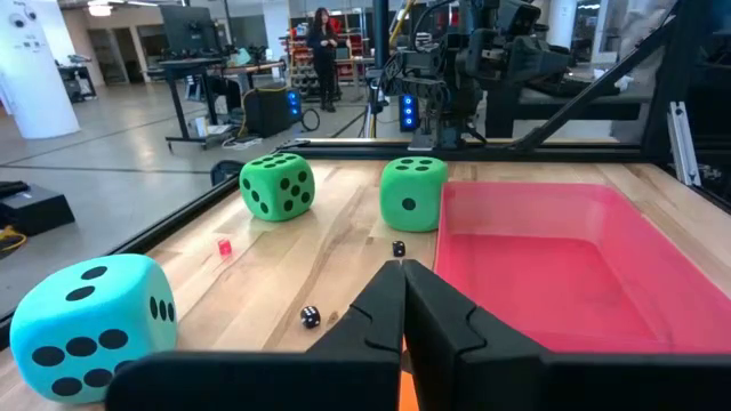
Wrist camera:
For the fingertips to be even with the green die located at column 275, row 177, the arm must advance 0.385 meters.
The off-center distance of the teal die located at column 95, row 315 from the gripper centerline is 0.192 meters left.
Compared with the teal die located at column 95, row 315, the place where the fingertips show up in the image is higher.
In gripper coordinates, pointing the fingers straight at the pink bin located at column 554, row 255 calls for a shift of 0.195 meters right and 0.133 meters down.
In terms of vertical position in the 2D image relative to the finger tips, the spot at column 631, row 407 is further down.
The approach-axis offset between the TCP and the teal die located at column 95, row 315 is 0.107 meters.
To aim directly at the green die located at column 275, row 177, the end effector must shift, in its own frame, down.
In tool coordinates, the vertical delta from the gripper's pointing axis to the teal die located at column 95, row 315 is 0.094 meters down.
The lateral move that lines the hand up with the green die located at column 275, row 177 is 0.137 meters left.
